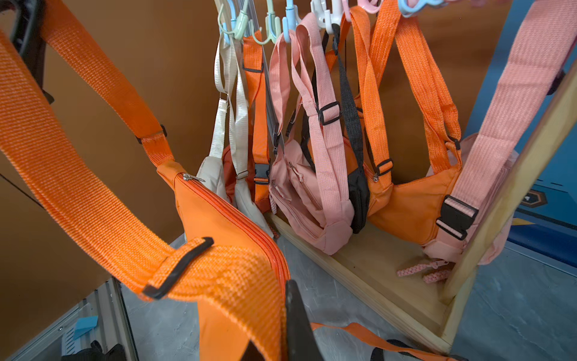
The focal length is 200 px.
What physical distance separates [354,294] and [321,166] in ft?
0.920

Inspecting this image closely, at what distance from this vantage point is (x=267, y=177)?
0.513m

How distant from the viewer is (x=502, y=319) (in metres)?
0.370

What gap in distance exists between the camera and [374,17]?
0.267 meters

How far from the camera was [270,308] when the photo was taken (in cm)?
6.7

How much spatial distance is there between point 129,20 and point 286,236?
626 mm

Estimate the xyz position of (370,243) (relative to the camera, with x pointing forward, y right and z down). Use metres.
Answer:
(0.517, 0.227, 0.161)

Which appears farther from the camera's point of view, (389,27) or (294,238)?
(294,238)

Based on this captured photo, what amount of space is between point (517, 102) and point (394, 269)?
1.213 feet

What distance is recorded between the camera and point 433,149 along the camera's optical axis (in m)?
0.318

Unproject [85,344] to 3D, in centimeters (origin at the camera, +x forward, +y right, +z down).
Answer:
(49.4, -48.1, 38.2)

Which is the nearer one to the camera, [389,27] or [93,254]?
[93,254]

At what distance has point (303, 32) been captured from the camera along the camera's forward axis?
31.4cm

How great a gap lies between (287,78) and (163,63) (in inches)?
14.97

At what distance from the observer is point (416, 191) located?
350mm

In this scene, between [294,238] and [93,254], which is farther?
[294,238]

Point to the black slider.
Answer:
(178, 268)

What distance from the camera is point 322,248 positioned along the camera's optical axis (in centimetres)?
44.3
